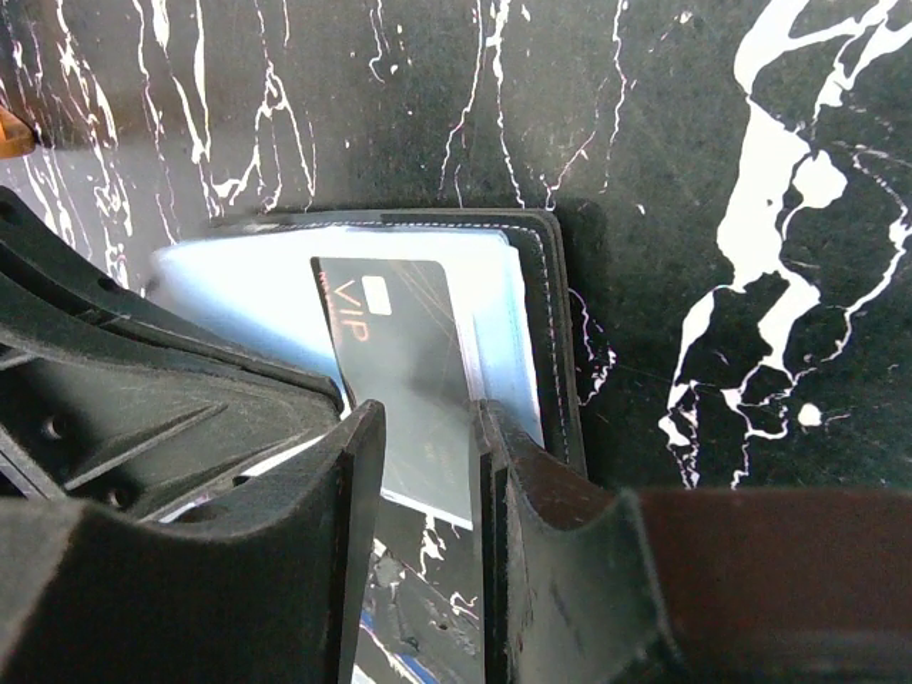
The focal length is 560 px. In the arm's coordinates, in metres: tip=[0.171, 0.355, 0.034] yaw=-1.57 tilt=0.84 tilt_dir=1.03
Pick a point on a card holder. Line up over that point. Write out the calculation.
Card holder: pixel (533, 231)
Going straight down, the gripper lands at: (453, 394)
Error right in the picture: about 0.019 m
Error up in the picture: about 0.050 m
Picture right, in the arm's axes = (cos(yaw), sin(yaw)) = (cos(-1.57), sin(-1.57)) = (0.001, -1.000)
Picture up, in the arm's axes = (-sin(yaw), cos(yaw)) = (1.000, 0.001)
Move = error right * picture right + error up * picture up = 0.019 * (0.001, -1.000) + 0.050 * (1.000, 0.001) = (0.050, -0.019) m
New position = tip + move = (0.171, 0.355) + (0.050, -0.019) = (0.221, 0.336) m
Length of the move = sqrt(0.050^2 + (-0.019)^2) = 0.053 m
Lined up before the move (within 0.02 m)? 0.053 >= 0.02, so no
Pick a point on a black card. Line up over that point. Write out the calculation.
Black card: pixel (388, 307)
Going straight down, the gripper lands at: (453, 394)
Error right in the picture: about -0.023 m
Error up in the picture: about 0.021 m
Picture right, in the arm's axes = (cos(yaw), sin(yaw)) = (cos(-1.57), sin(-1.57)) = (0.001, -1.000)
Picture up, in the arm's axes = (-sin(yaw), cos(yaw)) = (1.000, 0.001)
Move = error right * picture right + error up * picture up = -0.023 * (0.001, -1.000) + 0.021 * (1.000, 0.001) = (0.021, 0.023) m
New position = tip + move = (0.171, 0.355) + (0.021, 0.023) = (0.192, 0.378) m
Length of the move = sqrt(0.021^2 + 0.023^2) = 0.031 m
Lined up before the move (within 0.02 m)? 0.031 >= 0.02, so no
